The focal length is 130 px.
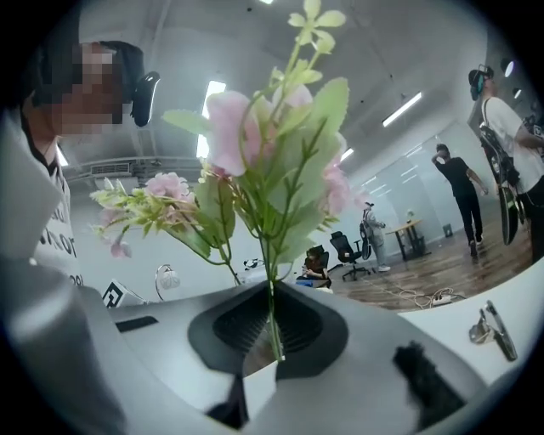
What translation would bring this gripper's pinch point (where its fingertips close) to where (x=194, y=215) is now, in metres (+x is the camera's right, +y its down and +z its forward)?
(-0.064, -0.054, -0.001)

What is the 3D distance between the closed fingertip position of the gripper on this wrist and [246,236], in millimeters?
3084

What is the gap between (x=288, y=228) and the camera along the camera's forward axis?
10.0cm

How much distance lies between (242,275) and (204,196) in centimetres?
107.4

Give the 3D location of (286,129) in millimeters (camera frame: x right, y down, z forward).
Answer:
(9, -61, 80)

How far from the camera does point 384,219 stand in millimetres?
3030

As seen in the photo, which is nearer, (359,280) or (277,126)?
(277,126)

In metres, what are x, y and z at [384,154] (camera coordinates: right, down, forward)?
(3.325, -1.860, 2.895)

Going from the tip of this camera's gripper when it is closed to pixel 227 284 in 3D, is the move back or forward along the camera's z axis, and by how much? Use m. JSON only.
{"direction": "forward", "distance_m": 2.324}

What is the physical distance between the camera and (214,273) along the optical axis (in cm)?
240.1

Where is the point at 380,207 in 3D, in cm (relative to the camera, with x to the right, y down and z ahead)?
(315.8, -25.8, 314.2)

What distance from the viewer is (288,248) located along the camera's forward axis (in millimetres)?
103

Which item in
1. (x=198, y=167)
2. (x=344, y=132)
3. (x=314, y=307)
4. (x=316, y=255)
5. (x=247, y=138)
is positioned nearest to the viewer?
(x=314, y=307)

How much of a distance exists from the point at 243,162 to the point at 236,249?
2954 millimetres

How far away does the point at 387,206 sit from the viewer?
2972mm

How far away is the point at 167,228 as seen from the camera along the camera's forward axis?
103mm

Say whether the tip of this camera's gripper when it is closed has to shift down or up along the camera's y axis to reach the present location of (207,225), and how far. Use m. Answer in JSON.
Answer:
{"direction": "up", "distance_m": 0.045}

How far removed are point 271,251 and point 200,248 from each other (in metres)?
0.067

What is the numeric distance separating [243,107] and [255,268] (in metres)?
1.083

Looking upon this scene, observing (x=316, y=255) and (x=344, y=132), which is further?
(x=344, y=132)

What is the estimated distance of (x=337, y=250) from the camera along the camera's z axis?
10.158 ft

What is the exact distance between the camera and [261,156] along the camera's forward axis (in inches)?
3.41

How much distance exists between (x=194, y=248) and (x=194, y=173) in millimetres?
3251

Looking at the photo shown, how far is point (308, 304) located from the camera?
0.065m

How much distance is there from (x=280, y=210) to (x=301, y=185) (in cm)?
2.4

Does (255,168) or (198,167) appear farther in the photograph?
(198,167)

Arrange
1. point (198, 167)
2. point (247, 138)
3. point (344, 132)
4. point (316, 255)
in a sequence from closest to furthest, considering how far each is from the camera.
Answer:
point (247, 138), point (316, 255), point (198, 167), point (344, 132)
